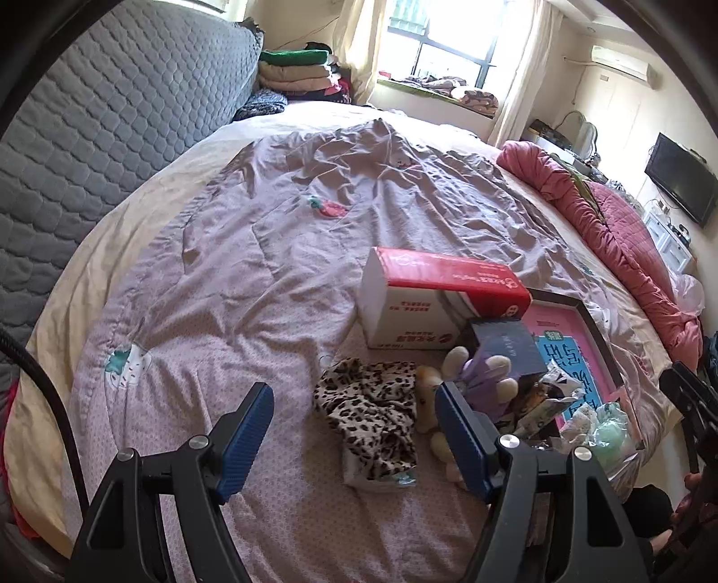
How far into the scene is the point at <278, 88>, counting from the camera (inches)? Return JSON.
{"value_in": 47.6}
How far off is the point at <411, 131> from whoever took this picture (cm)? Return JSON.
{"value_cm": 99.8}
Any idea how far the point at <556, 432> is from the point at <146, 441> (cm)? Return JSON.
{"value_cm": 38.0}
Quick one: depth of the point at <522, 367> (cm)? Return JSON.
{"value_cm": 22.1}
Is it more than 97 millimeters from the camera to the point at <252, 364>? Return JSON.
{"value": true}
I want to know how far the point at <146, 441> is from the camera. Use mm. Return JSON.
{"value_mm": 159}
